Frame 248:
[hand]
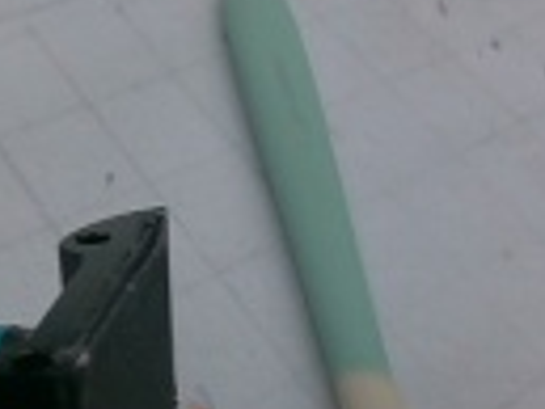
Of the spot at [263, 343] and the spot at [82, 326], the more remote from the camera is the spot at [263, 343].
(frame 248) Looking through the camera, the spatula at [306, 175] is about 17.9 cm away.
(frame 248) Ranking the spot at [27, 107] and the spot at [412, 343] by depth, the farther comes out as the spot at [27, 107].
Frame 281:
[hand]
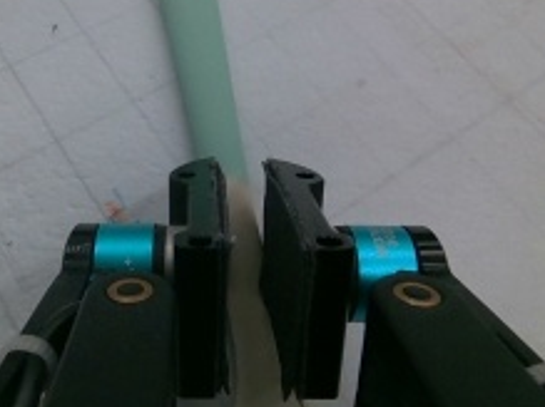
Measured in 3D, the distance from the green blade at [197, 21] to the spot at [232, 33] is 0.9 cm.
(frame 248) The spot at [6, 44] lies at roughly 19.5 cm from the camera.
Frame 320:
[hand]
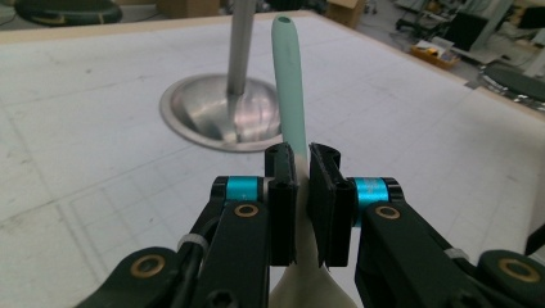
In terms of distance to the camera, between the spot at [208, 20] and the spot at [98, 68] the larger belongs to the spot at [208, 20].
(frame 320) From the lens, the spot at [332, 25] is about 63.8 cm away.
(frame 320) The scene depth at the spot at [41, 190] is 18.7 cm.
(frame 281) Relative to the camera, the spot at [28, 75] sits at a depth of 12.0 cm.
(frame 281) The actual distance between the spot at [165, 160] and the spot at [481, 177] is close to 7.3 cm.
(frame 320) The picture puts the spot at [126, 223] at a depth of 18.0 cm.
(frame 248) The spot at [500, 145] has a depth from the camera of 19.4 cm.
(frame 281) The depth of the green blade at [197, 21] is 13.5 cm.
